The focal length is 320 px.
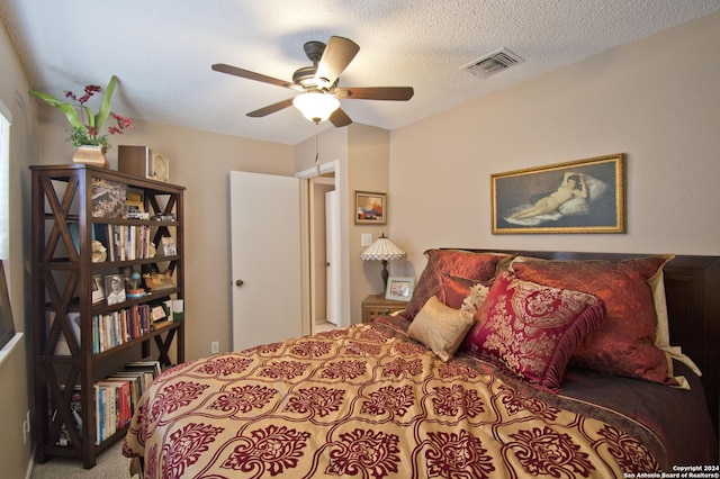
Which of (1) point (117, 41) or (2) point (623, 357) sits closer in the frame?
(2) point (623, 357)

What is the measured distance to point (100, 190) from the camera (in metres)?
1.99

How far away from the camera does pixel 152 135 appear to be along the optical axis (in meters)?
2.86

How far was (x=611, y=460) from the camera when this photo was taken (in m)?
0.84

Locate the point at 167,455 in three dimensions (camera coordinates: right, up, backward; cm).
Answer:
(-57, -64, -93)

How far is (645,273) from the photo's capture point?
144 cm

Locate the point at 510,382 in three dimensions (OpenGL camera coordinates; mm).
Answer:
(604, -577, -1278)

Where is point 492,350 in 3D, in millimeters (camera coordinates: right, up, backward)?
(598, -501, -1437)

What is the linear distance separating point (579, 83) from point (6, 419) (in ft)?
11.6

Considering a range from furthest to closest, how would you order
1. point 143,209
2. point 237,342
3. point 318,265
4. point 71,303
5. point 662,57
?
point 318,265 > point 237,342 > point 143,209 > point 71,303 > point 662,57

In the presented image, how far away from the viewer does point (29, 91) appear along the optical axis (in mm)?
1927

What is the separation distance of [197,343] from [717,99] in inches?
158

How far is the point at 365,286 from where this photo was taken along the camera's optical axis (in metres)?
3.08

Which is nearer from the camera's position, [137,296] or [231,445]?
[231,445]

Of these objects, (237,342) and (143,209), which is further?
(237,342)

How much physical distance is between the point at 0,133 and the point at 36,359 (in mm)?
1284

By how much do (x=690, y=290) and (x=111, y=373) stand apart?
375 cm

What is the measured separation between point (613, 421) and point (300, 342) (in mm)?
1340

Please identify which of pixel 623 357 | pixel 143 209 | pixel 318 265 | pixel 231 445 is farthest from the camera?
pixel 318 265

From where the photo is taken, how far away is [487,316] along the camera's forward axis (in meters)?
1.52

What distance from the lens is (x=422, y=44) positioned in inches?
69.3

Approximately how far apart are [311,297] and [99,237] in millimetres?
2152

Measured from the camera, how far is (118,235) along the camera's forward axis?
214 cm
